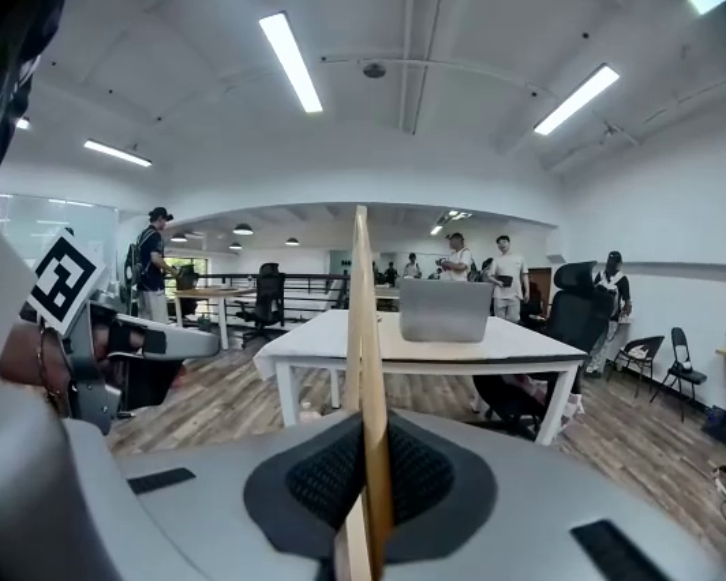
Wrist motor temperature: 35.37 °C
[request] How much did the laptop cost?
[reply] I can't tell the laptop's price from the photo.
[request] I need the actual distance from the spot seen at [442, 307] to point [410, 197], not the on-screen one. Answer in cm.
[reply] 305.3
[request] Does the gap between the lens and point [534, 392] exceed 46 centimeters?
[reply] Yes.
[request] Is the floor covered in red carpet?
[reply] No, it isn't.
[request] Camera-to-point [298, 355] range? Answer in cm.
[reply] 67.1
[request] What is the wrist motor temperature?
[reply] 35.37 °C
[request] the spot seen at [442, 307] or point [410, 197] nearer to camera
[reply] spot seen at [442, 307]
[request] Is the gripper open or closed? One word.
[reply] Closed
